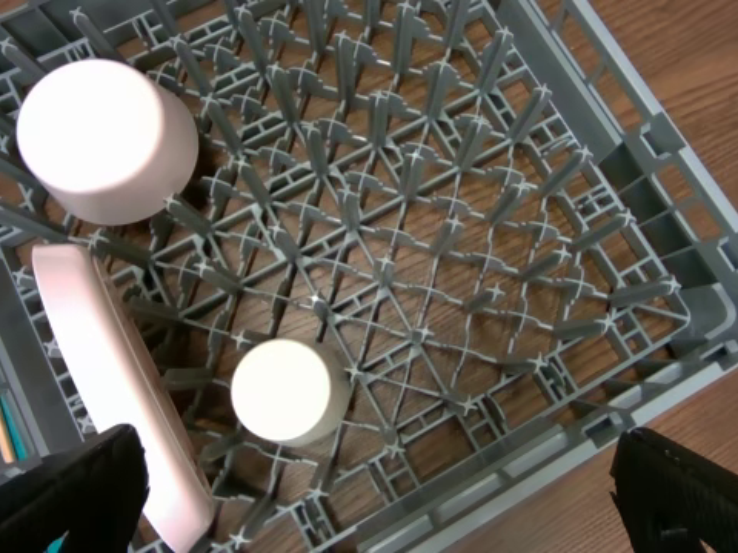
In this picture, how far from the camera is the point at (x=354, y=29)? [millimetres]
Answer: Approximately 446 mm.
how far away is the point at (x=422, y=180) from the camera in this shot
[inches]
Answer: About 16.5 in.
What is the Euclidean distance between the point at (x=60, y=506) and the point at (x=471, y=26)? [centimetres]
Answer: Looks like 47.3 cm.
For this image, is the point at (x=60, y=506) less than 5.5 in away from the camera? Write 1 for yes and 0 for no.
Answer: 1
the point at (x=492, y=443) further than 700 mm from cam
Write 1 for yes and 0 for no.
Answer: 0
